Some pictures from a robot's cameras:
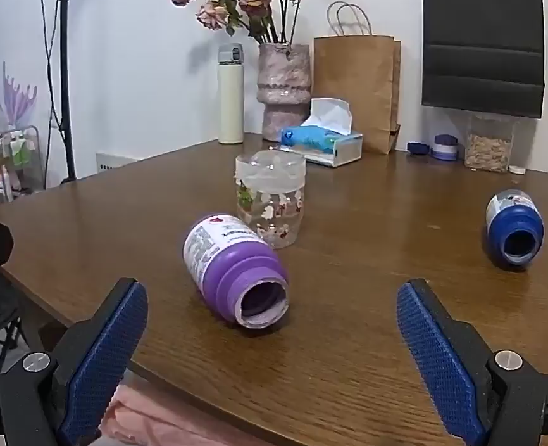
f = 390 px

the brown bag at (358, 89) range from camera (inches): 32.4
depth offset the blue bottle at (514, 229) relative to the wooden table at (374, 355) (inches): 2.8
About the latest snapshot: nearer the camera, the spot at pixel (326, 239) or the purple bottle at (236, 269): purple bottle at (236, 269)
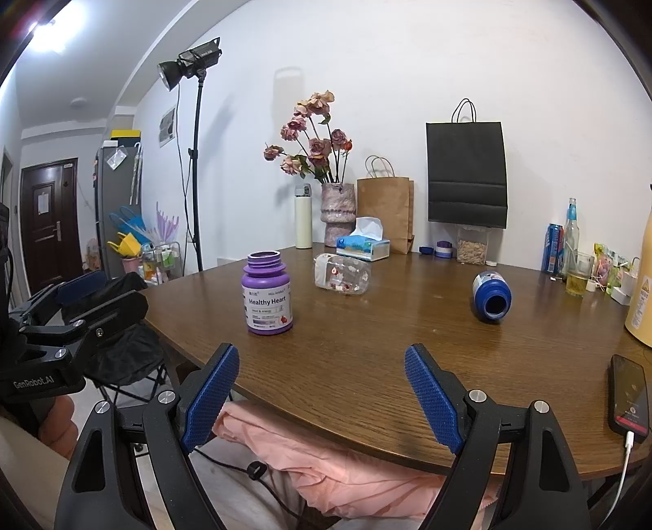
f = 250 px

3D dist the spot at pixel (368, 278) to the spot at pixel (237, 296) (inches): 9.6
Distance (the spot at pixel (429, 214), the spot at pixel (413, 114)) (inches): 15.7
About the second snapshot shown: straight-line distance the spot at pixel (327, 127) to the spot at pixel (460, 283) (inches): 30.0
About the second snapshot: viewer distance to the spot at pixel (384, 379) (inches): 8.8
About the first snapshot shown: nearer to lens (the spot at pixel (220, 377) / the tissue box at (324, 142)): spot at pixel (220, 377)
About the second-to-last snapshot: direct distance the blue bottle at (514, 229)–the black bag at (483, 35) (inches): 18.8
